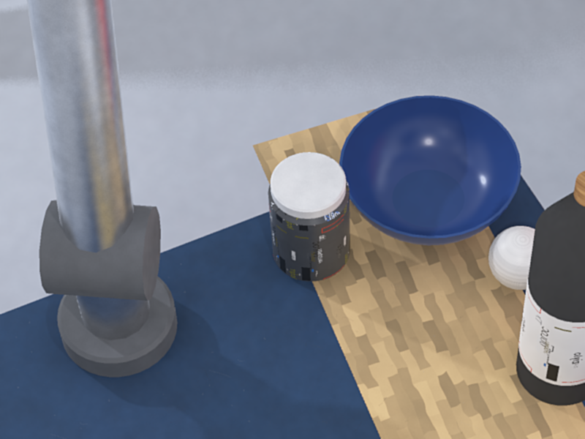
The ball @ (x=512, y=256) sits 167 centimetres from the camera.
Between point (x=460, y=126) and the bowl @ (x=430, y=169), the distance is 6 centimetres.
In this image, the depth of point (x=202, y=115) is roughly 275 centimetres.
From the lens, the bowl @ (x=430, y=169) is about 182 centimetres away.
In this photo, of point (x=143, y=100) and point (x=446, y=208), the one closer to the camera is point (x=446, y=208).
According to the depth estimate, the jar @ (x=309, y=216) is 164 centimetres from the camera.
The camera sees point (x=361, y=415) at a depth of 164 centimetres.
